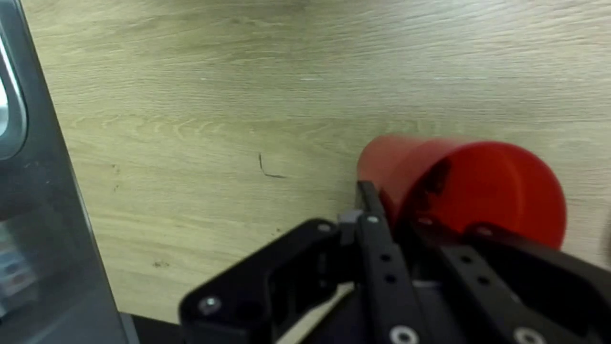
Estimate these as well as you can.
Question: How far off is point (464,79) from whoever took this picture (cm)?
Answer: ~30.6 centimetres

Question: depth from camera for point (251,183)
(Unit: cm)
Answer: ~41.5 centimetres

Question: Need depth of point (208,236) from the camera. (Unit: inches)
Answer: ~18.5 inches

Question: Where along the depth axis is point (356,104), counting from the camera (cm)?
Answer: ~34.2 centimetres

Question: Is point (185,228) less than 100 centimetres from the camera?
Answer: yes

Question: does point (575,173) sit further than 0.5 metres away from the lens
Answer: no

